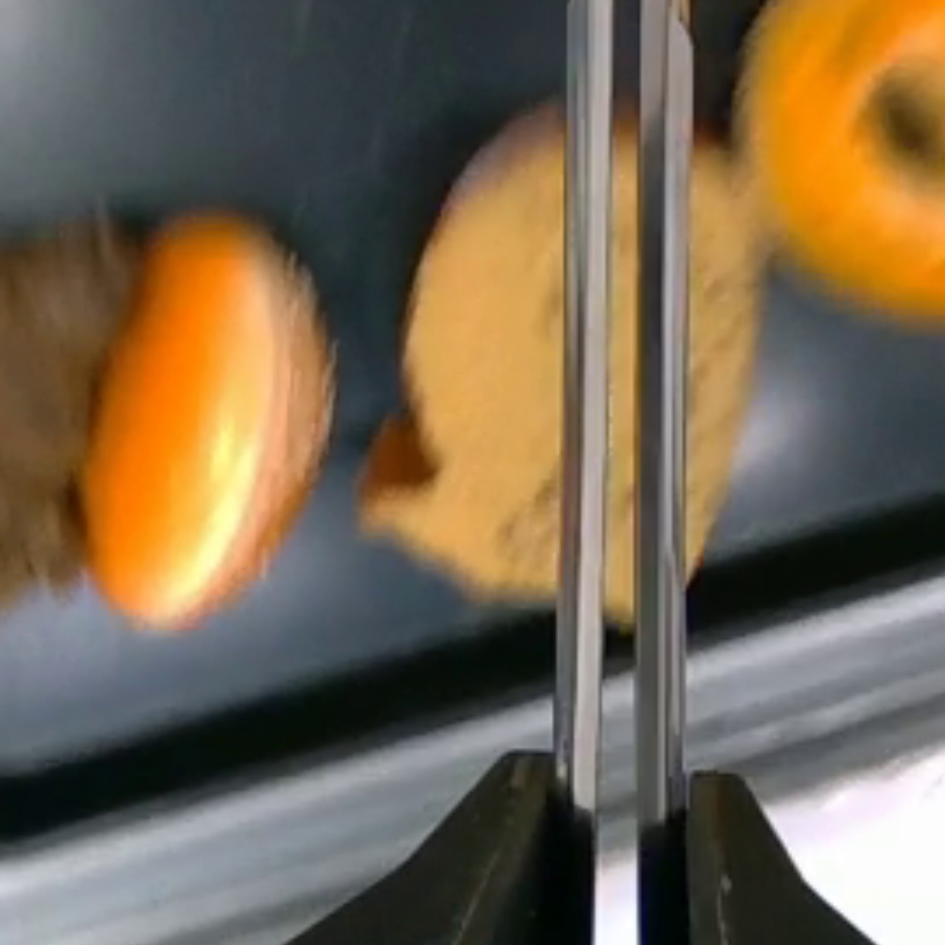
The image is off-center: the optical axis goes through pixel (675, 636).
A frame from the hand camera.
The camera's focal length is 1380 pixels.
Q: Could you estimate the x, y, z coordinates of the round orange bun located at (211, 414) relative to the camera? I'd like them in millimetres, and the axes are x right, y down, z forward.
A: -92, -44, 271
